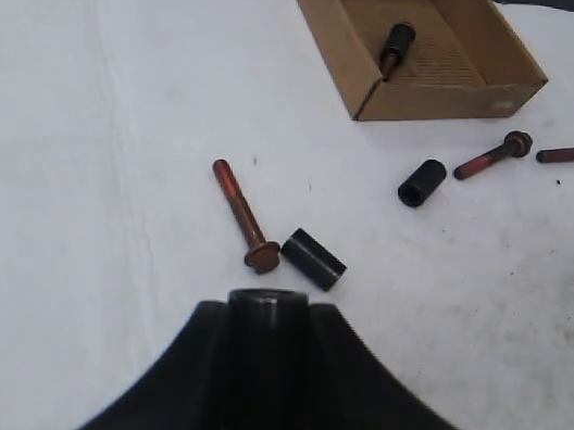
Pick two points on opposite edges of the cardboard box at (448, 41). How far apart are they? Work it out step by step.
True size ≈ 16.2 cm
Opposite edges: (316, 41), (520, 41)
Size in pixels = 520 - 316 = 204 px
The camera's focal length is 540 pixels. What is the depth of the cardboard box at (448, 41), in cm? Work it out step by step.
Depth = focal length · true size / size in pixels = 540 · 16.2 / 204 = 42.9 cm
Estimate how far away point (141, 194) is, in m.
0.292
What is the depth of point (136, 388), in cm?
8.1
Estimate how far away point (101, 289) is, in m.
0.255
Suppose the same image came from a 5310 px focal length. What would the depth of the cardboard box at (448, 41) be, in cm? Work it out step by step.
Depth = focal length · true size / size in pixels = 5310 · 16.2 / 204 = 421.7 cm
